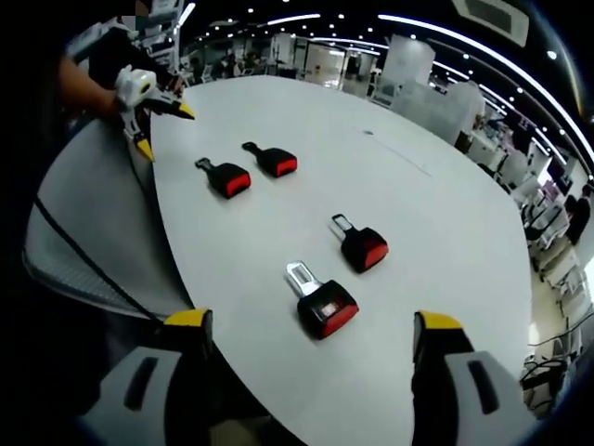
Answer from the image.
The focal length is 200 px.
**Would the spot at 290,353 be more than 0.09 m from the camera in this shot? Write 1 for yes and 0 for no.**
1

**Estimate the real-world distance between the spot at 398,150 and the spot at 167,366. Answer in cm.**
64.3

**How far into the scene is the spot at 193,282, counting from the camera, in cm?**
19.8

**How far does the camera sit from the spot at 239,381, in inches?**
5.4

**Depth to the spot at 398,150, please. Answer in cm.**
51.2

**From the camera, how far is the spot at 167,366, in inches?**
1.9

